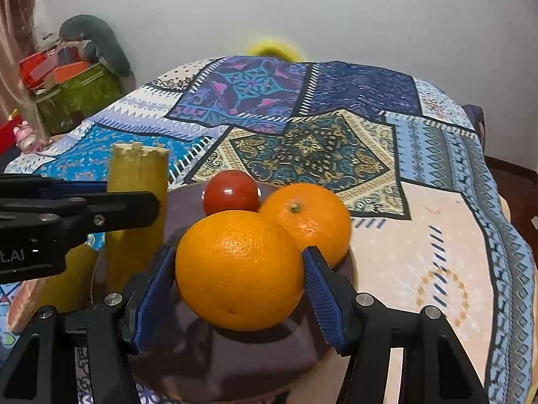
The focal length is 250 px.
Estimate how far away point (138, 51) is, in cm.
123.9
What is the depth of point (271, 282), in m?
0.094
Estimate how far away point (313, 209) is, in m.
0.145
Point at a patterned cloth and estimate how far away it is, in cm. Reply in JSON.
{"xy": [382, 137], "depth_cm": 28.5}
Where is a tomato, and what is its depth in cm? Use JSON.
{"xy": [231, 190], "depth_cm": 19.1}
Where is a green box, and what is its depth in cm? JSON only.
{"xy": [85, 94], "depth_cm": 115.0}
